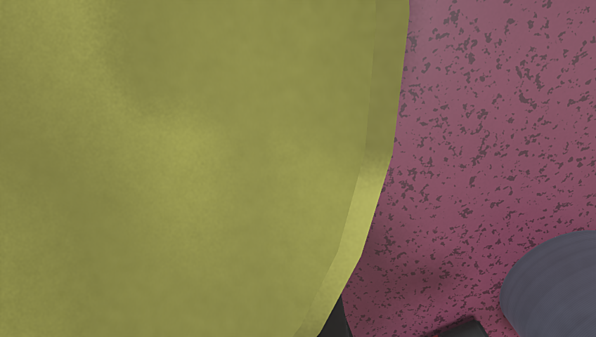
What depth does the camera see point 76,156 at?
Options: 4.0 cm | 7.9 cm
7.9 cm

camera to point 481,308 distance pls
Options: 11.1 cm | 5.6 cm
11.1 cm

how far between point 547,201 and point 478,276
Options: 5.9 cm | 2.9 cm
2.9 cm

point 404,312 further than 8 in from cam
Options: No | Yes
No

